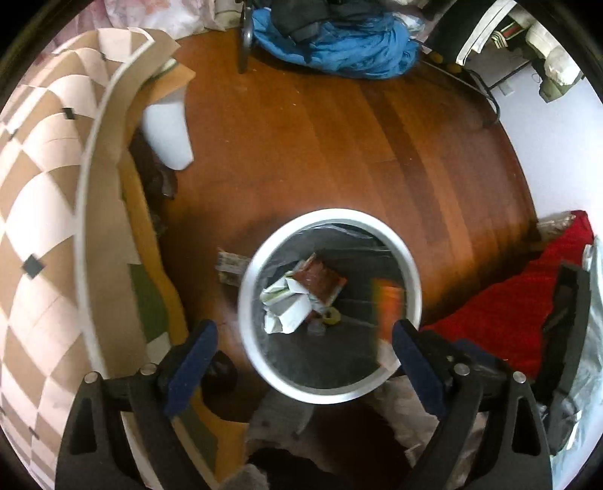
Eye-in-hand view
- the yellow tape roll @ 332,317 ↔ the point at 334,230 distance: 23.0 centimetres
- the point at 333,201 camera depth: 56.9 centimetres
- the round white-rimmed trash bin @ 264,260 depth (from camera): 24.7 centimetres
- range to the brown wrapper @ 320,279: 41.6 centimetres
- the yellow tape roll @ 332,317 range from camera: 46.4 centimetres
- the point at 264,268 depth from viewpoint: 25.5 centimetres
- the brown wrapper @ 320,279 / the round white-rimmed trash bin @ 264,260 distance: 18.9 centimetres
